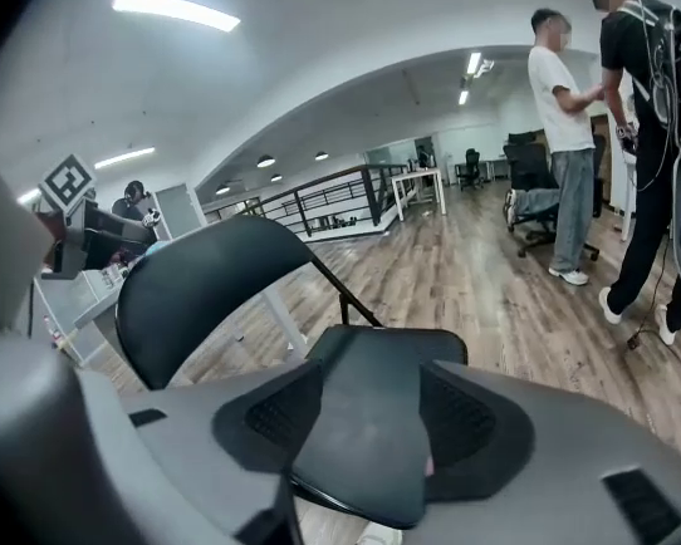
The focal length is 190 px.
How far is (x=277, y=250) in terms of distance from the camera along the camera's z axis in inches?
17.37

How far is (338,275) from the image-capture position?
6.113ft

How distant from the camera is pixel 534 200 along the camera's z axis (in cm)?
80.3

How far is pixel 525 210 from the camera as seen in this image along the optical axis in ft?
2.84

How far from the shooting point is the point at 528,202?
32.70 inches

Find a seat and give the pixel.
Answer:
(365, 436)

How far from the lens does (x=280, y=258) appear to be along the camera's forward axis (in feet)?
1.47
